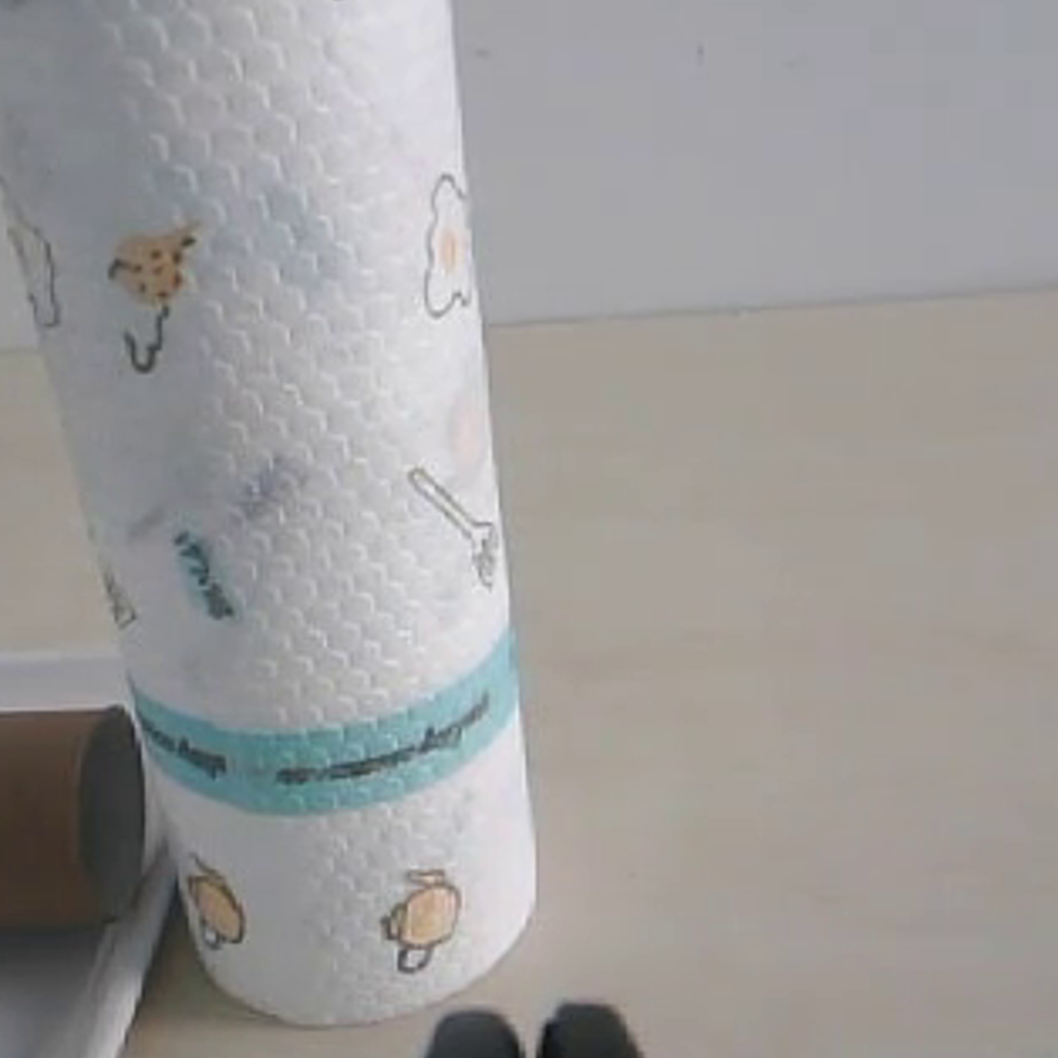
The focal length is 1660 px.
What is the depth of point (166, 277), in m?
0.271
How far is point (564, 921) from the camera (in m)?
0.383
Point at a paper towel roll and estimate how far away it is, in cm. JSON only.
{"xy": [220, 122], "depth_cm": 25.7}
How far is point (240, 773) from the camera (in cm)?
32.9
